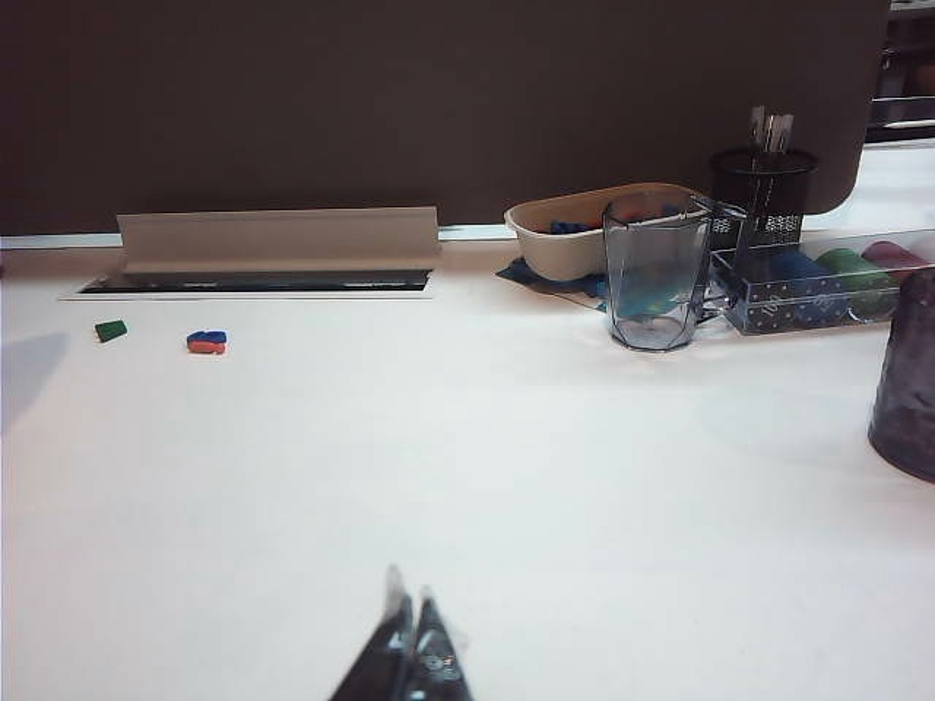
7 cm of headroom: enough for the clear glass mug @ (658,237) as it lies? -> No.
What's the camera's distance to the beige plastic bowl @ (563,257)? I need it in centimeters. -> Approx. 58.2 cm.
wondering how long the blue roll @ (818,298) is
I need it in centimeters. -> Approx. 7.0 cm.
